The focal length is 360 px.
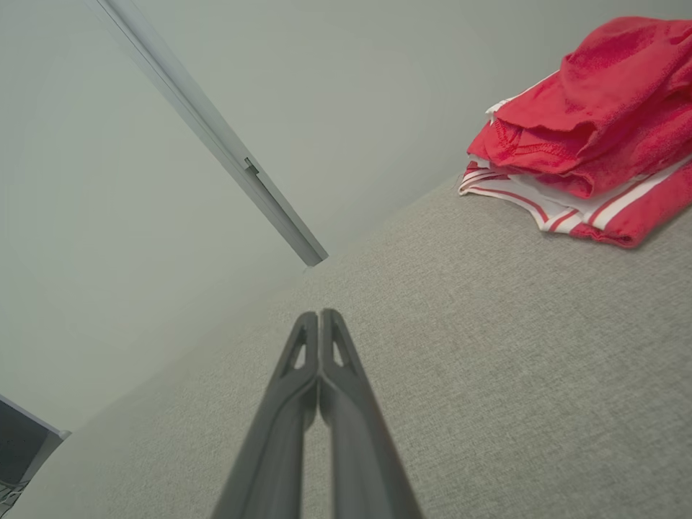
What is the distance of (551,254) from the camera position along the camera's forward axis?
0.241 m

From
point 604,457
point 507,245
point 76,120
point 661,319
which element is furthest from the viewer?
point 76,120

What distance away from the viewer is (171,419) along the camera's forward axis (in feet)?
1.155

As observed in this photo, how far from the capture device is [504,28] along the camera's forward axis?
2.065ft

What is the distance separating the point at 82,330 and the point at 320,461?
0.911 metres

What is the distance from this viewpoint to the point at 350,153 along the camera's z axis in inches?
27.66

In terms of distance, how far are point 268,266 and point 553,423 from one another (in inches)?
27.44

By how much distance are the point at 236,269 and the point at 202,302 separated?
12.8cm

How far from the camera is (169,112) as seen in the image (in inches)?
25.39

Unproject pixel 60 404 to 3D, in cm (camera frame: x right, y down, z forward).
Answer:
(-85.3, 43.2, 94.5)

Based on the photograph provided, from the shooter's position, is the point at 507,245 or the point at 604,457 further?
the point at 507,245

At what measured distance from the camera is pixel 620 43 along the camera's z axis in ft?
0.917

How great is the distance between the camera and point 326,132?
0.681 meters

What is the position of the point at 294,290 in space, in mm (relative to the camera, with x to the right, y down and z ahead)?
(-65, 39, 436)

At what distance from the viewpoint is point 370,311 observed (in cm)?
30.0

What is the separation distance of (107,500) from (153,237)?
0.559 metres

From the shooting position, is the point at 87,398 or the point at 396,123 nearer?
the point at 396,123

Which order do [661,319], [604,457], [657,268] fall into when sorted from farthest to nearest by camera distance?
[657,268] → [661,319] → [604,457]

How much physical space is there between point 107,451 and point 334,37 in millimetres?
695

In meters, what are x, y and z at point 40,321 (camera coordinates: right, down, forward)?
(-0.771, 0.153, 0.812)

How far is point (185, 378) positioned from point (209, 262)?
1.337 feet

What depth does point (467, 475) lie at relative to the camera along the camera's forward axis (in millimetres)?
163
